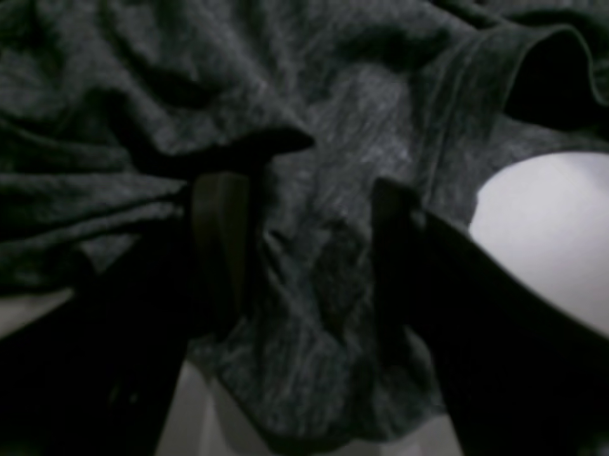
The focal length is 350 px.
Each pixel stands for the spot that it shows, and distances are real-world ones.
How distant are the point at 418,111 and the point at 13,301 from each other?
11.9 cm

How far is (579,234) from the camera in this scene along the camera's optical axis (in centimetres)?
12.1

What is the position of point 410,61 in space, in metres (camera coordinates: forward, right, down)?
(0.108, 0.033, -0.052)

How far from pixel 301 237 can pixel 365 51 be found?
0.061 m

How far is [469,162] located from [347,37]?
5.3cm

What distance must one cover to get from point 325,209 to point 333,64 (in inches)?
1.83

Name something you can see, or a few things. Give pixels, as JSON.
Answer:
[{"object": "hemmed sleeve", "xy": [594, 83]}]

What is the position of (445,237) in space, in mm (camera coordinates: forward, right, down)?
(78, 32, 2)

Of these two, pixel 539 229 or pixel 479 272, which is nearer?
pixel 479 272

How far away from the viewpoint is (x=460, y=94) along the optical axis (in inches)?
4.07

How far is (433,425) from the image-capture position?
91 mm

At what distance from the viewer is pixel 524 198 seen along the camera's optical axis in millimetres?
120

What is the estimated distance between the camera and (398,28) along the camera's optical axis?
10.4cm

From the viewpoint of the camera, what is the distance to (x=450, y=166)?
10.2 cm

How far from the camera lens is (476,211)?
0.114 metres

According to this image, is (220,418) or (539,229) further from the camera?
(539,229)

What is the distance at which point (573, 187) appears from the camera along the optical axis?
0.409ft
